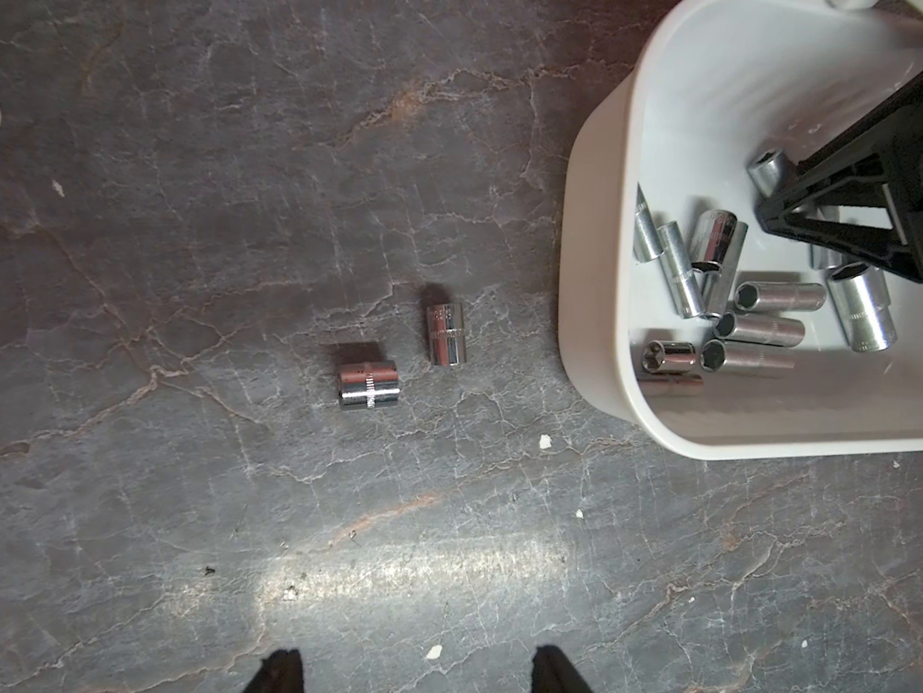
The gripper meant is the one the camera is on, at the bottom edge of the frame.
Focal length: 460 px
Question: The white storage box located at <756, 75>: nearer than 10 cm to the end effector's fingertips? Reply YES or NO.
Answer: NO.

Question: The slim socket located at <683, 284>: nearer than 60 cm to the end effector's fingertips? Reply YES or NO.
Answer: YES.

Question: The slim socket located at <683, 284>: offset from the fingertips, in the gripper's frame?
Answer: Right by 13.9 cm / up by 3.3 cm / forward by 18.0 cm.

